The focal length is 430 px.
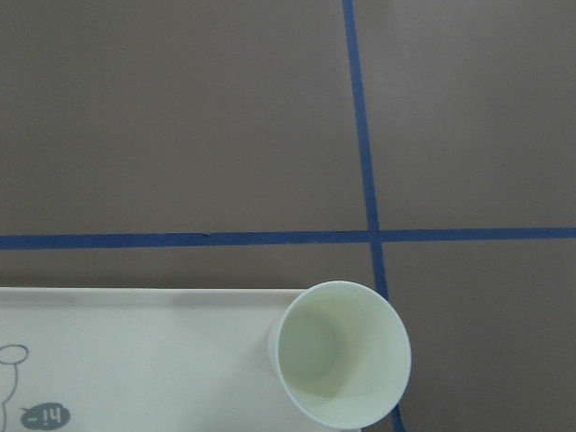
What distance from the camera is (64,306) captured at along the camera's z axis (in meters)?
0.286

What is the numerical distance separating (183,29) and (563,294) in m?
0.395

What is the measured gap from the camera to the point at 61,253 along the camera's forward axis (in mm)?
297

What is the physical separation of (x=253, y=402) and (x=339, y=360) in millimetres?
68

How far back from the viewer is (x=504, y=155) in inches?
15.65

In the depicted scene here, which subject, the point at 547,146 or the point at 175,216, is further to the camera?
the point at 547,146

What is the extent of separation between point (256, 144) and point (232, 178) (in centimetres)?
3.6

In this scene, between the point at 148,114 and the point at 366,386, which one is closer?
the point at 366,386

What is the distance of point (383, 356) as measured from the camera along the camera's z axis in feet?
0.884

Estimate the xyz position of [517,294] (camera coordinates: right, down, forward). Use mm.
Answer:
(193, 66, 364)

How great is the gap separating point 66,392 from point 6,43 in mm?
260

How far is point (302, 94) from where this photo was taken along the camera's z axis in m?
0.369

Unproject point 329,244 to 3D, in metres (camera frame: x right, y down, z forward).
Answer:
(0.032, 0.023, 0.340)

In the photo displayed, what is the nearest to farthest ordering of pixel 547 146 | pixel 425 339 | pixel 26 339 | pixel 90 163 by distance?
pixel 26 339 < pixel 90 163 < pixel 425 339 < pixel 547 146

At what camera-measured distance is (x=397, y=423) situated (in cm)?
31.6

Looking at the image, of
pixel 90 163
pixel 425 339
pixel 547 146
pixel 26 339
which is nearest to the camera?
pixel 26 339

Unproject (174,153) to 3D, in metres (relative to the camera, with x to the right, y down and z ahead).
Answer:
(-0.087, -0.048, 0.332)

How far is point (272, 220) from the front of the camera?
0.335 metres

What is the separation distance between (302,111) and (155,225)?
0.152m

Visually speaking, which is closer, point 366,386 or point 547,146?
point 366,386

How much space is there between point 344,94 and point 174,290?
218 millimetres

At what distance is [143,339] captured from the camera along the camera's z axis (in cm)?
29.2

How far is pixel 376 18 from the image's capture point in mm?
407
